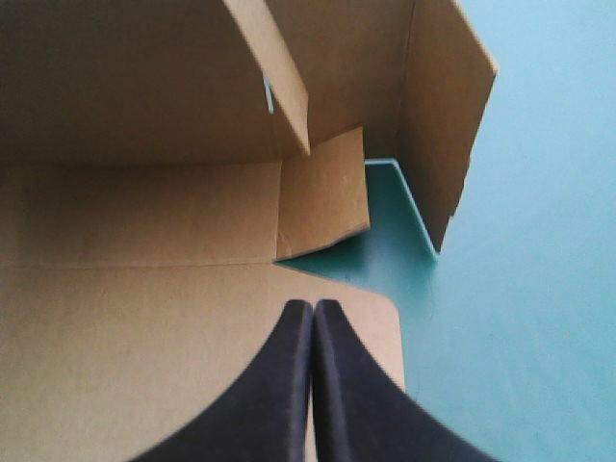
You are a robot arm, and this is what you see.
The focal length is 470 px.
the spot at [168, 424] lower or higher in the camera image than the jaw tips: lower
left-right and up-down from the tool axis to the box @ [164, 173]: 13.2 centimeters left, then 5.0 centimeters down
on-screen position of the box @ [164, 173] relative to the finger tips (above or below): above
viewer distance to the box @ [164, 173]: 43.3 centimeters
